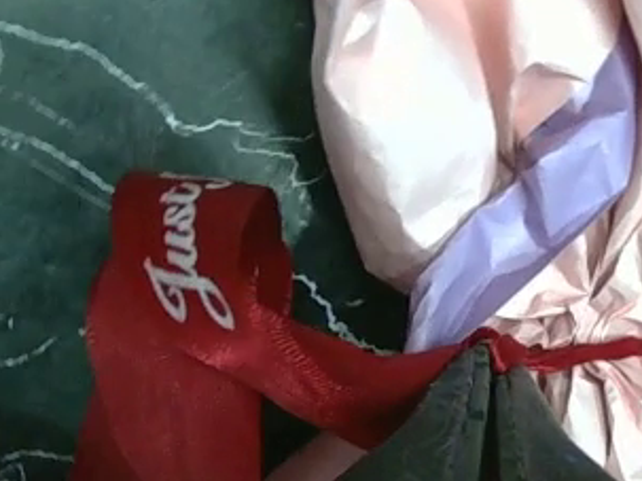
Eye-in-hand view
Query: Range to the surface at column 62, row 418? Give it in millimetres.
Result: 169 mm
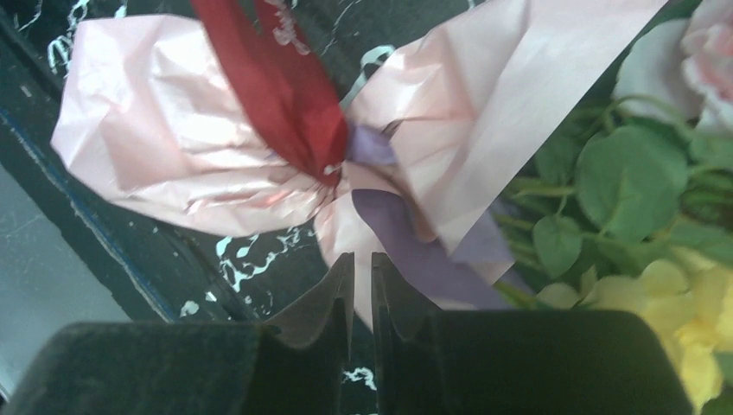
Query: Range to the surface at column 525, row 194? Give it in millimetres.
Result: 153 mm
